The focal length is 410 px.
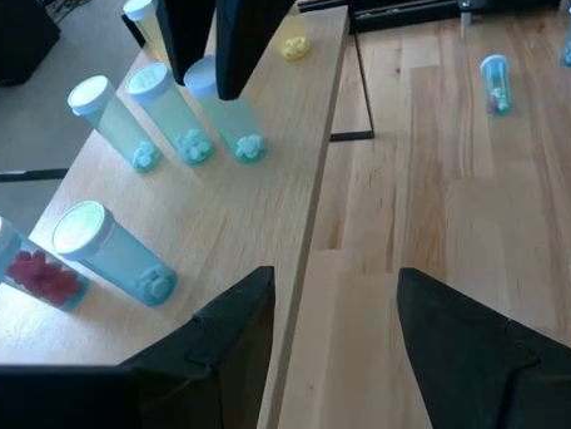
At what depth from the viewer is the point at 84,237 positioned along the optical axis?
0.167m

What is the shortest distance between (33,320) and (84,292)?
3.3 cm

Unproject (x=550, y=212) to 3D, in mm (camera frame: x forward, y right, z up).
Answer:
(318, 216, 2)

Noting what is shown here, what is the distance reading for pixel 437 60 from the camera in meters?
0.461

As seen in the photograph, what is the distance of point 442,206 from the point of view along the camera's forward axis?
35.3cm

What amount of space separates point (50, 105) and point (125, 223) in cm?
268.6

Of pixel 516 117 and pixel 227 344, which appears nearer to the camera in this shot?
pixel 227 344

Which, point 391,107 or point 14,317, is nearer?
point 14,317

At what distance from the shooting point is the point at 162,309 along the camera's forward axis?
0.684 ft

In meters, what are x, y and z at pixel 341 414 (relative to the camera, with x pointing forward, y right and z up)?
(0.286, 0.040, -0.143)

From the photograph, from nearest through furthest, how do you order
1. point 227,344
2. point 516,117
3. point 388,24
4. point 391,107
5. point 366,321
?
point 227,344 < point 366,321 < point 516,117 < point 391,107 < point 388,24

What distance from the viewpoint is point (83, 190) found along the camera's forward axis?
286mm

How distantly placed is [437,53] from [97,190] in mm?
399

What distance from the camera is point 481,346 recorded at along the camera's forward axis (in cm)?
6.5

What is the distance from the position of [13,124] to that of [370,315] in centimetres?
284.4

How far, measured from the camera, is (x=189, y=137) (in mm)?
255

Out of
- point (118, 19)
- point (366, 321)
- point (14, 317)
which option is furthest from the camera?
point (118, 19)

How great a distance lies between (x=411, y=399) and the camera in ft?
0.906

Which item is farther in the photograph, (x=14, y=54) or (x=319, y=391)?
(x=14, y=54)

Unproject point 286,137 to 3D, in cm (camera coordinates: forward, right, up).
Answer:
(25.3, 0.1, 4.8)

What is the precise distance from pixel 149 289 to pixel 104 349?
0.124ft

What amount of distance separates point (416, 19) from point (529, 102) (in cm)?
19.9

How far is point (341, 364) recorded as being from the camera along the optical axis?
1.004 feet
